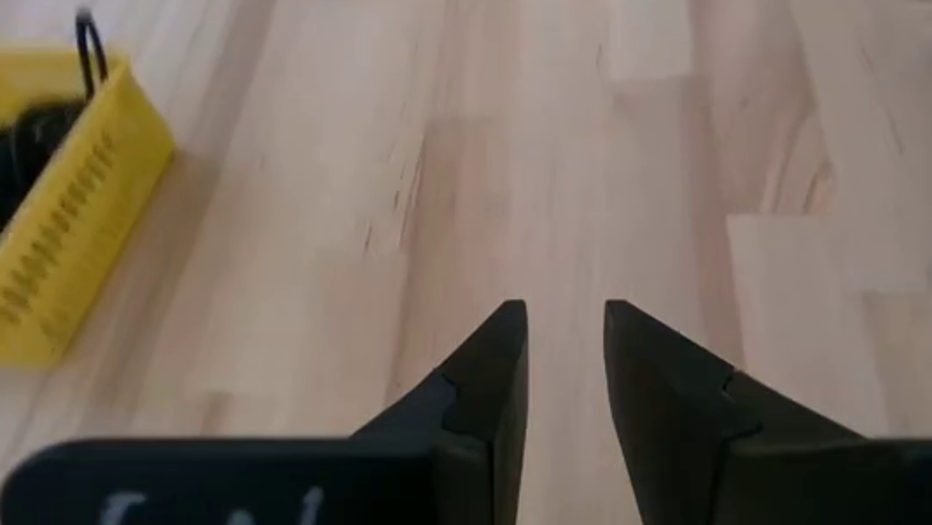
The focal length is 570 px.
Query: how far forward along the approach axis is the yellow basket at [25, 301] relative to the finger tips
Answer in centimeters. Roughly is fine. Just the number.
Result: 11
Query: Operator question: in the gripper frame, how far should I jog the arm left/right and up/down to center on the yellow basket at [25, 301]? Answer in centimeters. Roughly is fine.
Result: 22 left, 5 down
